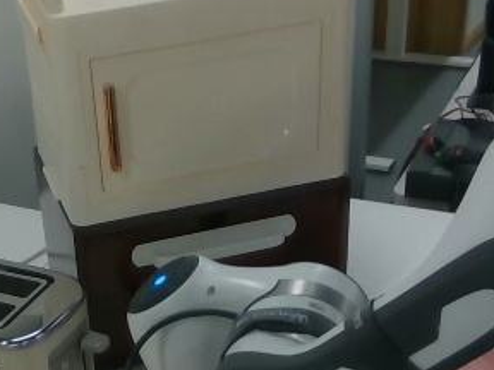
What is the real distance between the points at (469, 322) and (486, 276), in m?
0.031
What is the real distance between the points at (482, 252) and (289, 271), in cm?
19.0
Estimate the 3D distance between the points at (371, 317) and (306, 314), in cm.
8.8
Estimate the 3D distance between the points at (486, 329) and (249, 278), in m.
0.199
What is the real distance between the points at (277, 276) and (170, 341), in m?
0.093
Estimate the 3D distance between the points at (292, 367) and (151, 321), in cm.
14.2
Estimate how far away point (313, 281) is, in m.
0.761
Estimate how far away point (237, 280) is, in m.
0.775
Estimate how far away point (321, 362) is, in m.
0.660
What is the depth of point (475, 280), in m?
0.609
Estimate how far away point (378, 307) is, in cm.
64.8
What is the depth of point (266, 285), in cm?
76.7
